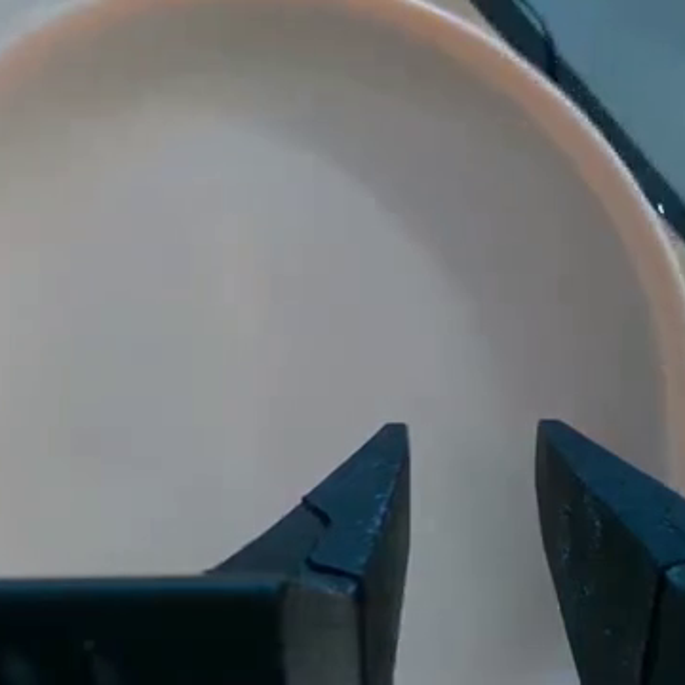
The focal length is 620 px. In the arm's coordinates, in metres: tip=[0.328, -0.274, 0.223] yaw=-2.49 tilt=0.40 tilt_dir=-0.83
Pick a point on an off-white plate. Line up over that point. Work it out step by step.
Off-white plate: pixel (250, 229)
Where the gripper would land: (467, 431)
Offset right in the image ≈ -0.050 m
Offset up in the image ≈ 0.047 m
Image right, in the arm's axes = (cos(yaw), sin(yaw)) = (cos(-2.49), sin(-2.49)) = (-0.795, -0.606)
Image up, in the arm's axes = (-sin(yaw), cos(yaw)) = (0.606, -0.795)
Move = offset right · image right + offset up · image up = -0.050 · (-0.795, -0.606) + 0.047 · (0.606, -0.795) = (0.068, -0.007) m
New position = tip + move = (0.328, -0.274) + (0.068, -0.007) = (0.396, -0.281) m
Length of the move = √(0.068² + (-0.007)²) = 0.068 m
Lined up before the move (within 0.02 m)? 0.068 ≥ 0.02, so no
